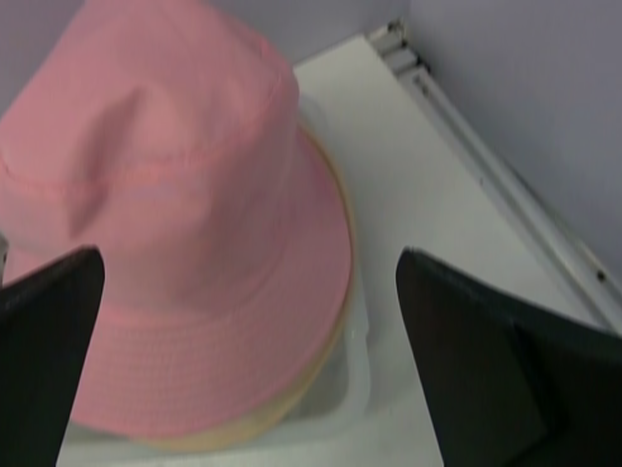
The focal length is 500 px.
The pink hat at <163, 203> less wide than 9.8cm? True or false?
false

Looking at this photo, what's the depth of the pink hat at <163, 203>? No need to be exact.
21cm

